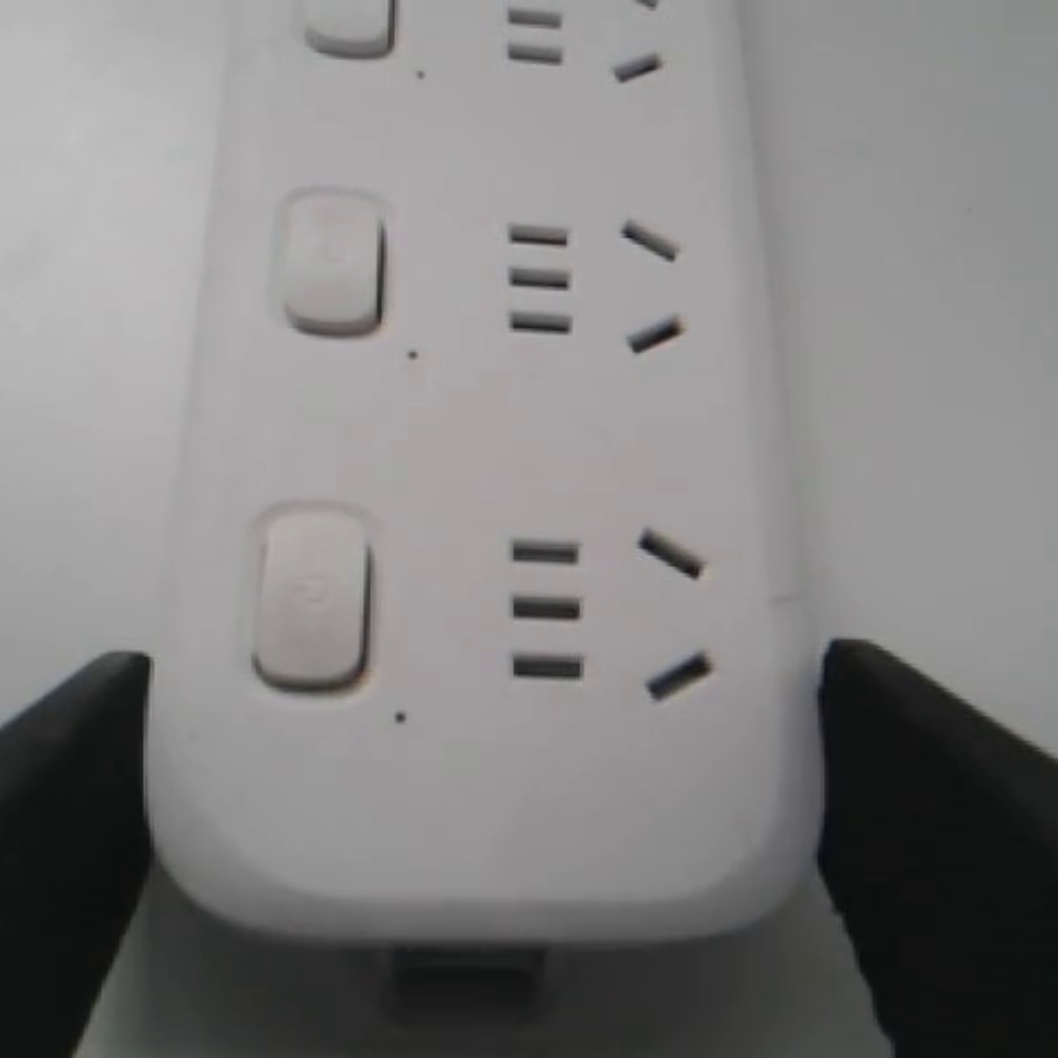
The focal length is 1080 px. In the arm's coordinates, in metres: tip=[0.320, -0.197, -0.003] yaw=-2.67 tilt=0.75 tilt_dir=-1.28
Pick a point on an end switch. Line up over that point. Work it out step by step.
End switch: pixel (316, 594)
Spot straight below the gripper: (489, 769)
Offset right in the picture ≈ -0.020 m
Offset up in the picture ≈ 0.015 m
Picture right, in the arm's axes = (cos(yaw), sin(yaw)) = (cos(-2.67), sin(-2.67)) = (-0.891, -0.454)
Picture up, in the arm's axes = (-sin(yaw), cos(yaw)) = (0.454, -0.891)
Move = offset right * picture right + offset up * picture up = -0.020 * (-0.891, -0.454) + 0.015 * (0.454, -0.891) = (0.025, -0.004) m
Goal = tip + move = (0.320, -0.197) + (0.025, -0.004) = (0.345, -0.201) m
Distance to move = sqrt(0.025^2 + (-0.004)^2) = 0.025 m
Lined up before the move (within 0.02 m)? 0.025 >= 0.02, so no
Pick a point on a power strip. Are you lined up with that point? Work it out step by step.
Power strip: pixel (479, 439)
Spot straight below the gripper: (489, 769)
Offset right in the picture ≈ -0.004 m
Offset up in the picture ≈ 0.034 m
Picture right, in the arm's axes = (cos(yaw), sin(yaw)) = (cos(-2.67), sin(-2.67)) = (-0.891, -0.454)
Picture up, in the arm's axes = (-sin(yaw), cos(yaw)) = (0.454, -0.891)
Move = offset right * picture right + offset up * picture up = -0.004 * (-0.891, -0.454) + 0.034 * (0.454, -0.891) = (0.019, -0.028) m
Goal = tip + move = (0.320, -0.197) + (0.019, -0.028) = (0.339, -0.225) m
Distance to move = sqrt(0.019^2 + (-0.028)^2) = 0.034 m
Lined up (within 0.02 m)? 0.034 >= 0.02, so no
